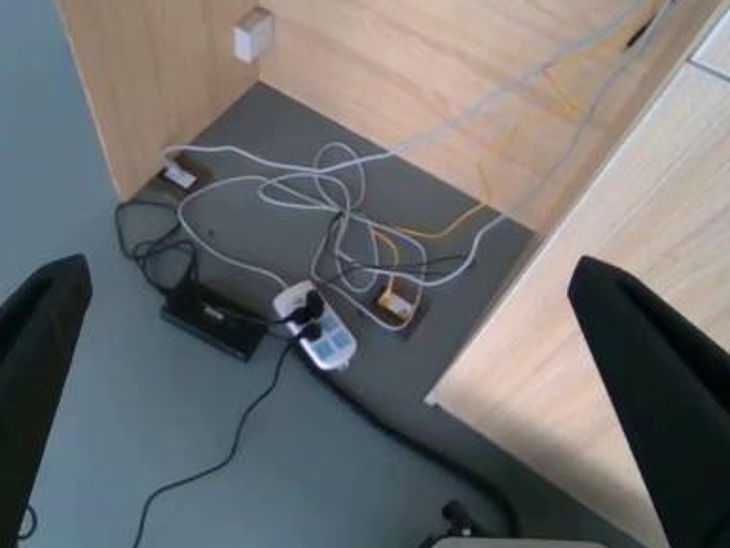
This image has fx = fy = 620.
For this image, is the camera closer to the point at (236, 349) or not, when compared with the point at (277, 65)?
Yes
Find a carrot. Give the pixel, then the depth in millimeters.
No carrot visible
